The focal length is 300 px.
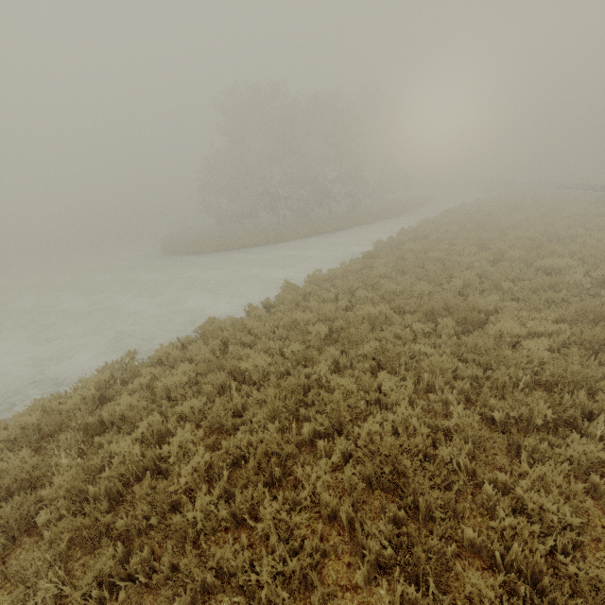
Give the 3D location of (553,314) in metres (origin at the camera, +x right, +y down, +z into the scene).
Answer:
(5.75, 0.27, 6.93)

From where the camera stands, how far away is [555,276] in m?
9.32

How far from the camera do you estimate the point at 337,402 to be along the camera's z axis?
505 centimetres

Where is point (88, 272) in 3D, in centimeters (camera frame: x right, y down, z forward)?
(-1969, -274, 2781)

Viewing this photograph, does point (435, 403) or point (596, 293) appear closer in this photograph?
point (435, 403)

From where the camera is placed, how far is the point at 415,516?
358 centimetres

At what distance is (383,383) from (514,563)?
2964 millimetres

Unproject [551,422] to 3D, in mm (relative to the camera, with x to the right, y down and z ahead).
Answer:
(3596, 1726, 4367)

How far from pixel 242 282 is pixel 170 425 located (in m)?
12.2

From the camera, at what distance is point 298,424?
5.36 m

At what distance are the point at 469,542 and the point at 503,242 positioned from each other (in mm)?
13862

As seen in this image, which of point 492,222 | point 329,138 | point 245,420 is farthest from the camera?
point 329,138

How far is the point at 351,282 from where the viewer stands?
36.1 feet

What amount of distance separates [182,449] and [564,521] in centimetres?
467

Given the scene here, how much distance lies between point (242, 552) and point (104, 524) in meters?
2.09

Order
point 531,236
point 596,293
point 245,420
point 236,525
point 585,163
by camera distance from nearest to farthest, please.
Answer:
point 236,525 → point 245,420 → point 596,293 → point 531,236 → point 585,163

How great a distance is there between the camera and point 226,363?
697 centimetres

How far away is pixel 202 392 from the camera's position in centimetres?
627

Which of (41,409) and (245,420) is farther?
(41,409)

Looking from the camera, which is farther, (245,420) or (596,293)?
(596,293)

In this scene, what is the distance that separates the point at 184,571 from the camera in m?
3.08
